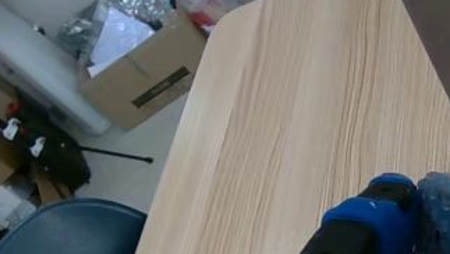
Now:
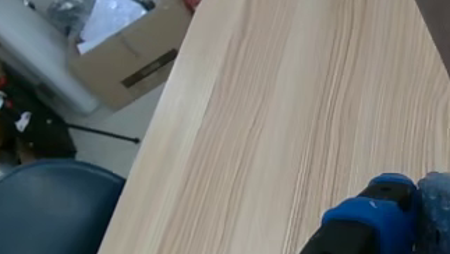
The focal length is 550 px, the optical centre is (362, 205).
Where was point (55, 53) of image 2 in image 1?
[66, 77]
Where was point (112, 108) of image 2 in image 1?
[124, 128]
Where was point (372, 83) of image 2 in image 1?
[390, 112]
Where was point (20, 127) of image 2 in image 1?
[35, 152]
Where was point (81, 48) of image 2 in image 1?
[91, 70]
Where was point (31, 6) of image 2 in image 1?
[41, 31]
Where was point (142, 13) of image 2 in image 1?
[150, 33]
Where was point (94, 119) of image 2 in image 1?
[106, 140]
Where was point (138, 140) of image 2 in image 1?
[152, 162]
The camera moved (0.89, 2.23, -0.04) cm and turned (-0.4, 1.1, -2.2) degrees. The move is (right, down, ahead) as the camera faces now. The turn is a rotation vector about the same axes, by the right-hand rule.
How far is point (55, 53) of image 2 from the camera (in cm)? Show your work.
Same point in image 1: (66, 77)
Lens distortion: too large to triangulate
Depth by eye ~ 200.6 cm
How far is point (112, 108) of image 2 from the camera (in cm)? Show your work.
Same point in image 1: (124, 128)
Lens distortion: small
With the camera's turn undone = (124, 128) rotated by (0.4, -1.1, 2.2) degrees = (114, 114)
Shift in y = 114 - 108 = 6 px, too small to triangulate
Depth by eye ~ 206.7 cm
